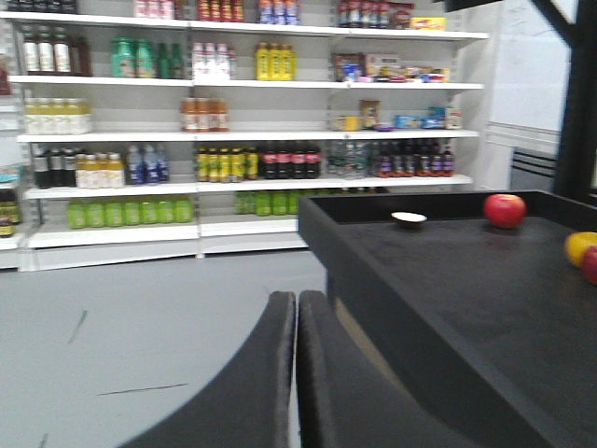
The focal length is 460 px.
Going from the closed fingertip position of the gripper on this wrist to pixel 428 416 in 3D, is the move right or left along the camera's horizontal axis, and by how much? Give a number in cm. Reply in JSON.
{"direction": "right", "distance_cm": 1.9}

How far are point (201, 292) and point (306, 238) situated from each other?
131.8 centimetres

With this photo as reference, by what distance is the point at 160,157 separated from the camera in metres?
2.686

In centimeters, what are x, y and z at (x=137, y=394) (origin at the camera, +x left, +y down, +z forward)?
(52.0, 60.9, 153.3)

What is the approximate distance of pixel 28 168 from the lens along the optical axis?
2.664 metres

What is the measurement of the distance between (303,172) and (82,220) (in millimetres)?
1318

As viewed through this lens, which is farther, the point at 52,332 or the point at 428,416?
the point at 52,332

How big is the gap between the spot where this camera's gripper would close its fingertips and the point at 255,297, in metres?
2.153

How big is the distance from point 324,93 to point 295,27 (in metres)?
0.522

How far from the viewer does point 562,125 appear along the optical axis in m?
1.254

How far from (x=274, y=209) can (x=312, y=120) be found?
0.636m

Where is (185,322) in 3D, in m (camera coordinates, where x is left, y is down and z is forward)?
(0.474, 0.485, 1.988)

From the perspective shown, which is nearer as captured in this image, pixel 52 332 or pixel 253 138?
pixel 52 332

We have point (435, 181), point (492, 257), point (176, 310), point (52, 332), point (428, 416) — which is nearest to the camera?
point (428, 416)

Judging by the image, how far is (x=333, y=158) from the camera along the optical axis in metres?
3.021

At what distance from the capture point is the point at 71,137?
241.2 cm

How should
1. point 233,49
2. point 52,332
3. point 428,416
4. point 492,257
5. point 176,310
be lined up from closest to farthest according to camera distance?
point 428,416 → point 492,257 → point 52,332 → point 176,310 → point 233,49

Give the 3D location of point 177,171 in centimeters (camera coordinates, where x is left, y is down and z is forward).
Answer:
(74.2, -23.8, 290.5)

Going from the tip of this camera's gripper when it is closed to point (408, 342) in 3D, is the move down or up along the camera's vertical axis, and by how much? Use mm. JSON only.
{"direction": "down", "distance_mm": 151}

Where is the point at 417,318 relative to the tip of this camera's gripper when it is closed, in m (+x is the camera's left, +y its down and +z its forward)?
(-0.157, 0.112, 0.480)

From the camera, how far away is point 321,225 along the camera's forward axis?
0.978 metres

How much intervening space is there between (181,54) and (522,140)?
193.4 centimetres

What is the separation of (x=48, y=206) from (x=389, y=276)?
2.633 meters

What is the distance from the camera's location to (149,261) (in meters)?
2.625

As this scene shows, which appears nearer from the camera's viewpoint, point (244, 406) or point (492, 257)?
point (244, 406)

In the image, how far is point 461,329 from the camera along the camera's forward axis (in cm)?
68.5

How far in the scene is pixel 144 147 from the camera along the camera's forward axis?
266.6cm
